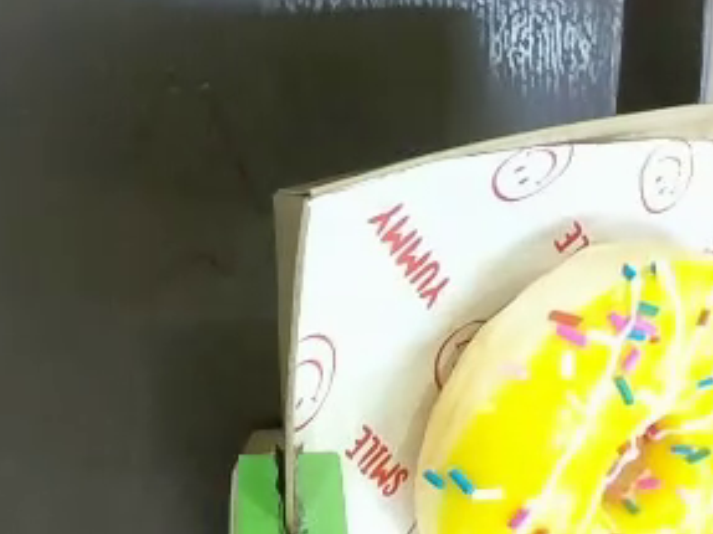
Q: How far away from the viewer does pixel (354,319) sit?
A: About 146 millimeters.
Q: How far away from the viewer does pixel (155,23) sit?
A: About 251 millimeters.
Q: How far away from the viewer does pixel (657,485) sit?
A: About 171 millimeters.
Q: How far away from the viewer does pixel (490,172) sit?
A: About 147 millimeters.
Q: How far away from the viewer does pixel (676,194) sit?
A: About 164 millimeters.
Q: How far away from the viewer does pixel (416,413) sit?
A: About 160 millimeters.
